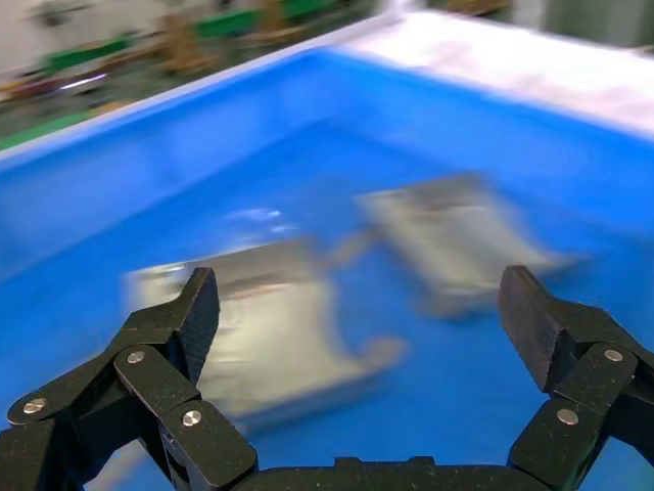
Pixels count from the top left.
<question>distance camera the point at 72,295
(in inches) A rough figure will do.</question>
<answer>12 in</answer>
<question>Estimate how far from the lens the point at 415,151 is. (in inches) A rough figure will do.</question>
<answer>17 in</answer>
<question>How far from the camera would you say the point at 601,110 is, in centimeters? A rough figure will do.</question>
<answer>51 cm</answer>
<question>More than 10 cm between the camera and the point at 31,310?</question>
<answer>yep</answer>
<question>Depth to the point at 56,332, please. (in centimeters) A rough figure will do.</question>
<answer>29 cm</answer>
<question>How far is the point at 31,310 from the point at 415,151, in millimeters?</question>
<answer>347 mm</answer>
